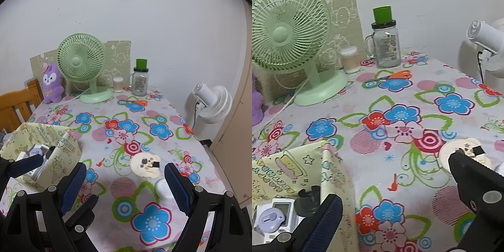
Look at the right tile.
Prompt: For this image, determine the depth of the white remote @ 284,210. Reply in plain English.
Response: I'd estimate 24.9 cm.

Prompt: Tell me the distance from the camera to the yellow cartoon-print fabric box @ 331,176. Reply in plain English.
Response: I'd say 20.1 cm.

Prompt: Where along the depth axis is the point at 392,185, counting from the camera? Reply in plain English.
Response: Somewhere near 27.8 cm.

Prompt: Determine whether the point at 457,115 is positioned at a distance of less than 19 cm from the camera. Yes or no?
Response: No.

Prompt: whats closer to the camera the point at 476,192 or the point at 379,161
Reply in plain English.
Response: It looks like the point at 476,192 is nearer.

Prompt: Find how much deeper the point at 372,124 is than the point at 446,219 in this image. Reply in plain English.
Response: Roughly 17.8 cm farther from the camera.

